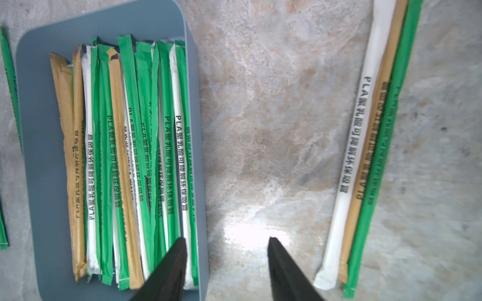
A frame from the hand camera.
**Tell me whether the green straw @ x=380, y=150 sits left of the fingers. Yes or no?**
No.

